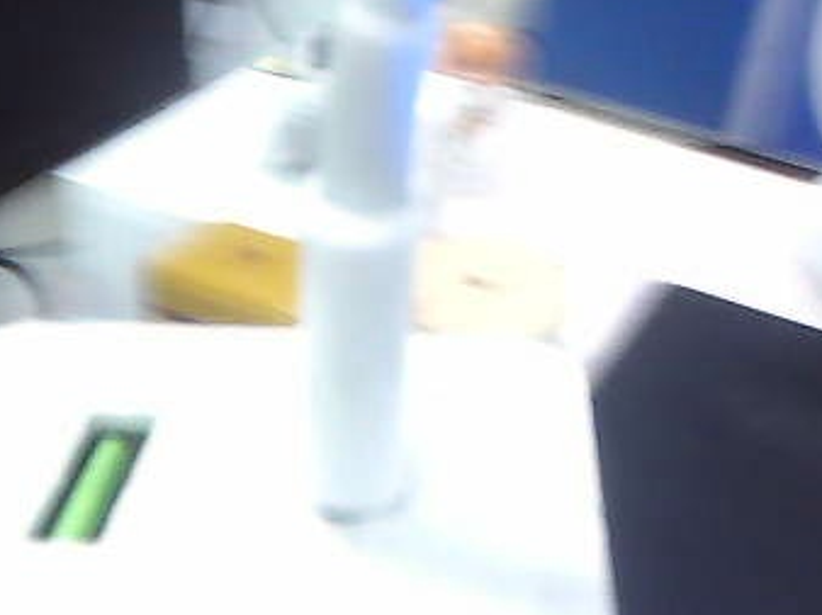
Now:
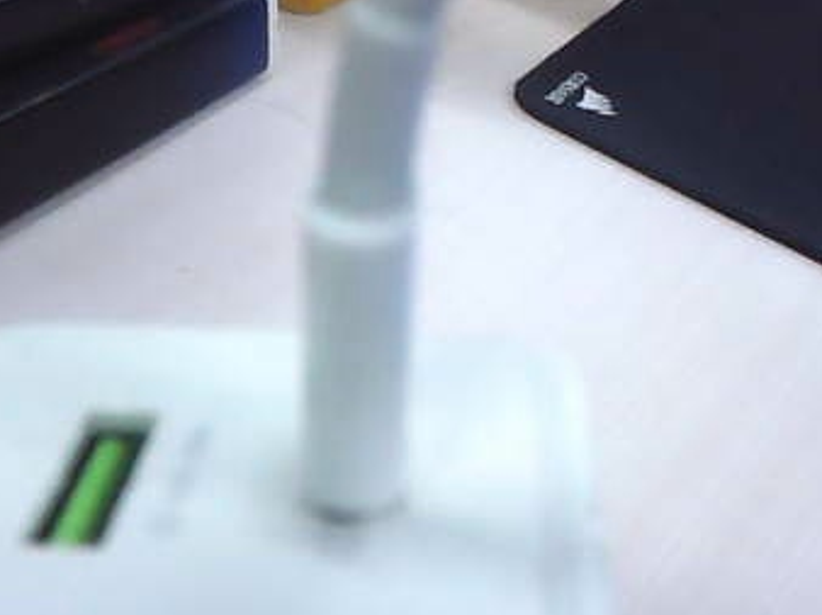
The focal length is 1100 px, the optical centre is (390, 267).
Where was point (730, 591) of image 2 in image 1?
out of view
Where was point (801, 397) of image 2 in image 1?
out of view
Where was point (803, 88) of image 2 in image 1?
[690, 519]
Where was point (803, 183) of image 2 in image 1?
out of view
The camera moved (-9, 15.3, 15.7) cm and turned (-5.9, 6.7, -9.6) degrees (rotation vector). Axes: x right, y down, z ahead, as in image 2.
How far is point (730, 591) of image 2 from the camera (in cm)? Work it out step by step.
In image 1: out of view, so can't triangulate
Depth by eye ≈ 22.0 cm
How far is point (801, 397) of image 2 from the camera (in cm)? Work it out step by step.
In image 1: out of view, so can't triangulate
Depth by eye ≈ 27.5 cm
